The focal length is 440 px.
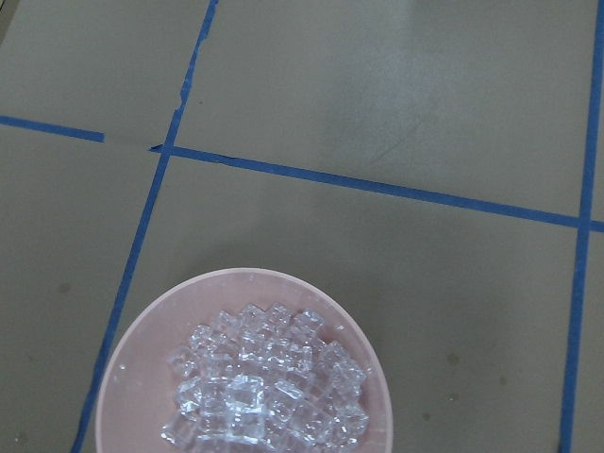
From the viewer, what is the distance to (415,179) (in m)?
0.419

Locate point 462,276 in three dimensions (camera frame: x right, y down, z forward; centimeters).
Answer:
(14.4, 4.7, 39.5)

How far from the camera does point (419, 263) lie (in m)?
0.401

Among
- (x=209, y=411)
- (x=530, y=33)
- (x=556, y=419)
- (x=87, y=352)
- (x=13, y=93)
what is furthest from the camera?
(x=13, y=93)

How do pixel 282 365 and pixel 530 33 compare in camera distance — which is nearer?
pixel 282 365

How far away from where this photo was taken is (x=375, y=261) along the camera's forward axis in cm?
40.5

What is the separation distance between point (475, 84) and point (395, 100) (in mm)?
80

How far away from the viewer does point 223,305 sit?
0.368m

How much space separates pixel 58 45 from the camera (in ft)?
1.625

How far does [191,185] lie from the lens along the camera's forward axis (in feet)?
1.443

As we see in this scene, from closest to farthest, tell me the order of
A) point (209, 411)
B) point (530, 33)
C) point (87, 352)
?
point (209, 411)
point (87, 352)
point (530, 33)

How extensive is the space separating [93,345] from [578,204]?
1.540 ft

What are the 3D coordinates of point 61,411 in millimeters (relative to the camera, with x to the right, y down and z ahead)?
(-222, 171, 400)

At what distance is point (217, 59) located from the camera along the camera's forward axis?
1.544 feet

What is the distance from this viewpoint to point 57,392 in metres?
0.405

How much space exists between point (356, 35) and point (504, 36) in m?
0.151

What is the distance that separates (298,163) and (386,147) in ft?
0.288

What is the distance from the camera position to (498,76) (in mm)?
436

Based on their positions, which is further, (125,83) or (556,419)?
(125,83)

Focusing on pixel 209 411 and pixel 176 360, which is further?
pixel 176 360

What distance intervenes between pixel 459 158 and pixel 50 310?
42.3 cm

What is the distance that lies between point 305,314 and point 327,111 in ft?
0.686

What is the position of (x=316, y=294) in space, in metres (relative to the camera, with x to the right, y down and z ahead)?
(0.010, 0.050, 0.309)
